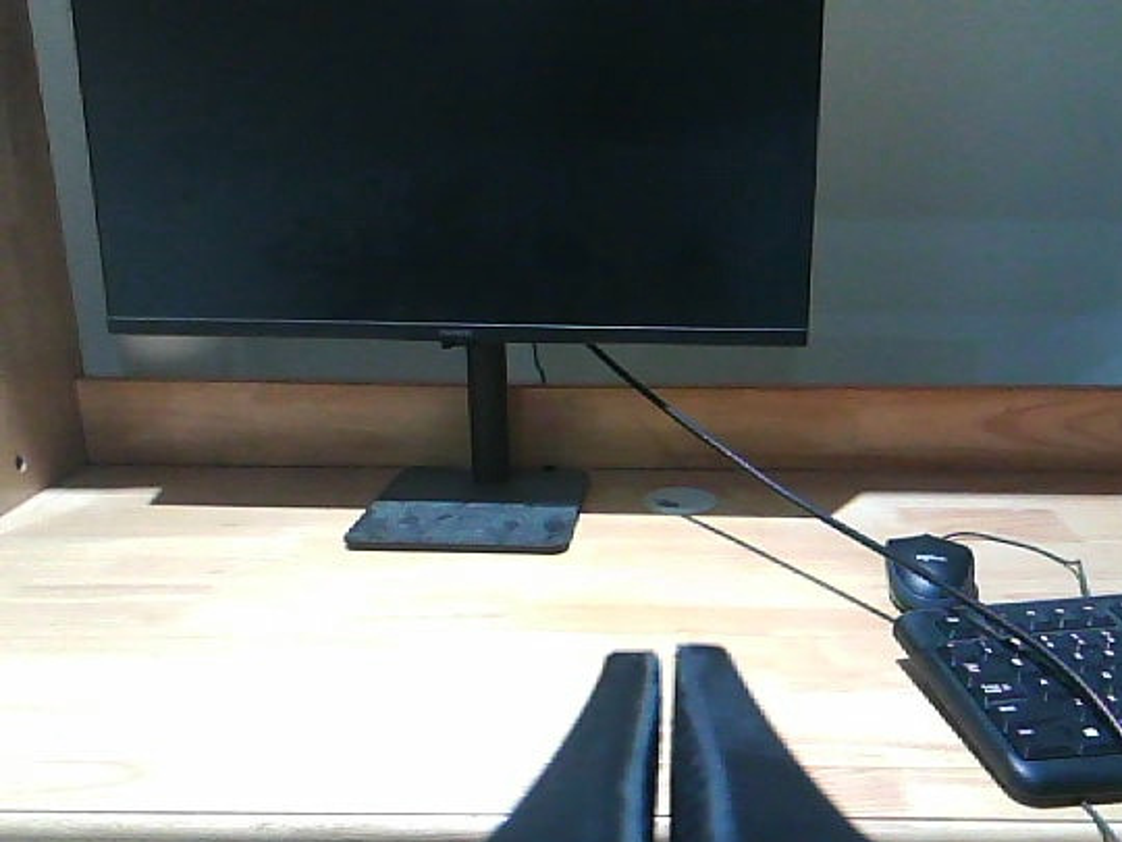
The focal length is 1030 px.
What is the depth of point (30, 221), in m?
0.883
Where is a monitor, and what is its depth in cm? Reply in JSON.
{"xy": [447, 156], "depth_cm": 76.5}
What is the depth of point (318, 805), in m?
0.503
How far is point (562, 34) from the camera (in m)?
0.740
